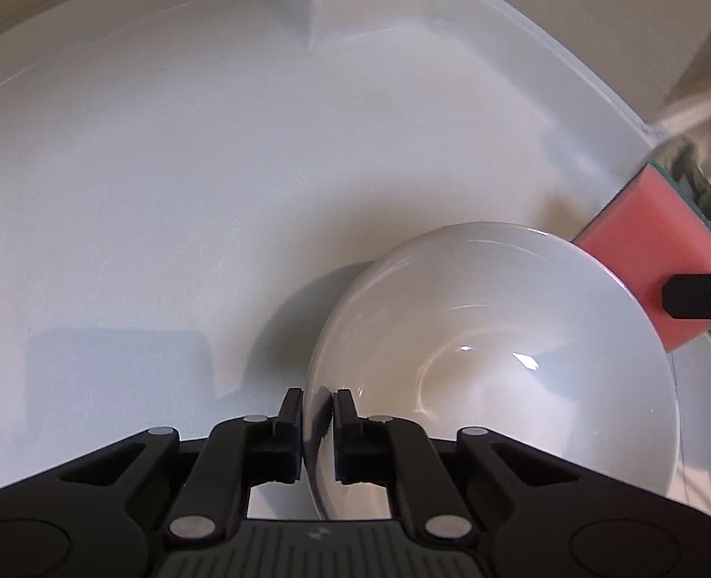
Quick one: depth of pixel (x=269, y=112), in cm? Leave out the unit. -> 27.1
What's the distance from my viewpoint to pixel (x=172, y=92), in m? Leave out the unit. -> 0.273
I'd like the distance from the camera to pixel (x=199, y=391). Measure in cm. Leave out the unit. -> 19.6
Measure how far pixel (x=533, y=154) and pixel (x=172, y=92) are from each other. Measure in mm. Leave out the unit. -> 263
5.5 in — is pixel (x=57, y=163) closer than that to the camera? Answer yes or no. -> No.
